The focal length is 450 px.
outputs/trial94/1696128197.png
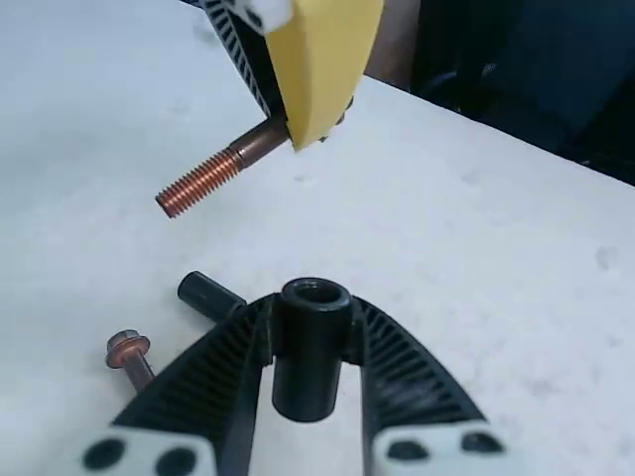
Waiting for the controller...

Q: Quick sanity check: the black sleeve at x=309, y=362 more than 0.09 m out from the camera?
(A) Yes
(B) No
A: A
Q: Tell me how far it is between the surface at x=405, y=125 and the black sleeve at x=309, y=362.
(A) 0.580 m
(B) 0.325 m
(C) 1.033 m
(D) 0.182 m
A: B
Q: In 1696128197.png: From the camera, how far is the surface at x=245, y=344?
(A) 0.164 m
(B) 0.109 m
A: B
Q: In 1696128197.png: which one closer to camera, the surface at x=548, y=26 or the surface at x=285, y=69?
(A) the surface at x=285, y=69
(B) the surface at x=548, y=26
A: A
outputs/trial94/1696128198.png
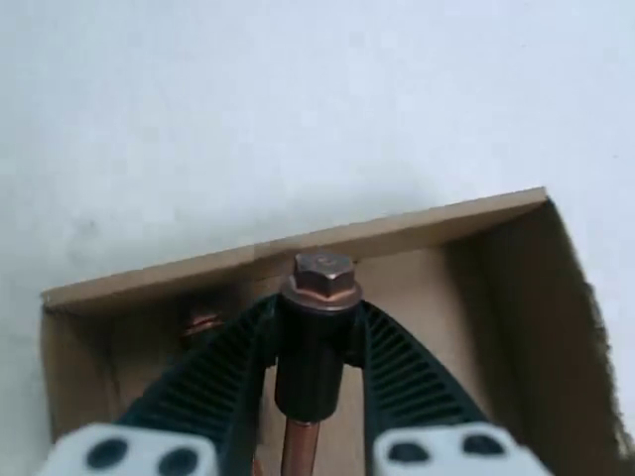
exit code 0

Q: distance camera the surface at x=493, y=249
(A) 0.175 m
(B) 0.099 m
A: A
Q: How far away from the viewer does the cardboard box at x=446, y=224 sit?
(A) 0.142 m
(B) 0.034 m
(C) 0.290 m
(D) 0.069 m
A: A
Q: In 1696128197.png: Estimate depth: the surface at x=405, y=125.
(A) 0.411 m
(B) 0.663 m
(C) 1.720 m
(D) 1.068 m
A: A
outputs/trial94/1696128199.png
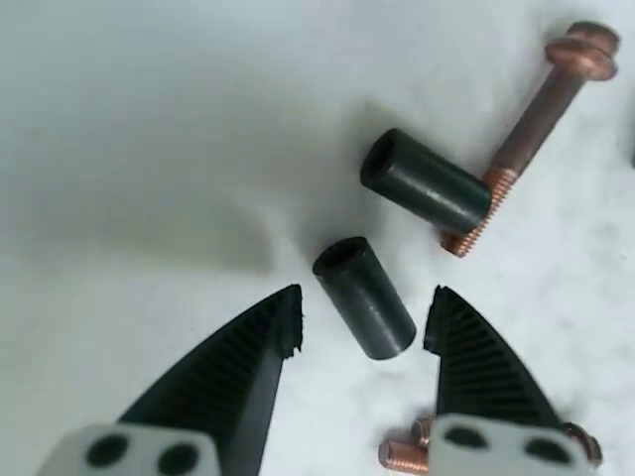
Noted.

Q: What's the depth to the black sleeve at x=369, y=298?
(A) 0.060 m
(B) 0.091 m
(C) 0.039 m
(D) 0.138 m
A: D
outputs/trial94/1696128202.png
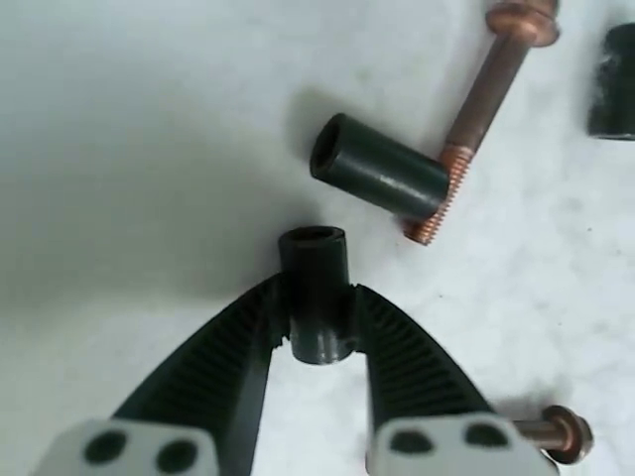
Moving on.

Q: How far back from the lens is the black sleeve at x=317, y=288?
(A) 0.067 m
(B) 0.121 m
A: B
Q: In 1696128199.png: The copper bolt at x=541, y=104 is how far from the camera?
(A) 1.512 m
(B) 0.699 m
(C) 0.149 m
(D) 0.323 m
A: C
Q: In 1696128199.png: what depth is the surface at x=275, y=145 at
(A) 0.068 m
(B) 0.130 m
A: B
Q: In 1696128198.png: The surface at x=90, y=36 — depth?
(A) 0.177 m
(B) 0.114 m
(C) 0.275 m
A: A
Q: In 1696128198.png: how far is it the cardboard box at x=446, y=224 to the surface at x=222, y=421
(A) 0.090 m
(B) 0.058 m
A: A
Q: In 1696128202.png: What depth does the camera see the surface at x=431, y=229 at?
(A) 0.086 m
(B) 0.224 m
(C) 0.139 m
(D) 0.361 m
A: C
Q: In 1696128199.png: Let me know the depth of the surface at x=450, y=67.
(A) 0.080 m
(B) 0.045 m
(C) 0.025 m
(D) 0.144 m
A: D
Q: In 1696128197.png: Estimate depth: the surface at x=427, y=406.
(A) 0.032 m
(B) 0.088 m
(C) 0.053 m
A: B
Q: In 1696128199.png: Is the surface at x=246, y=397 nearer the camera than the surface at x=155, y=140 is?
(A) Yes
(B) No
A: A
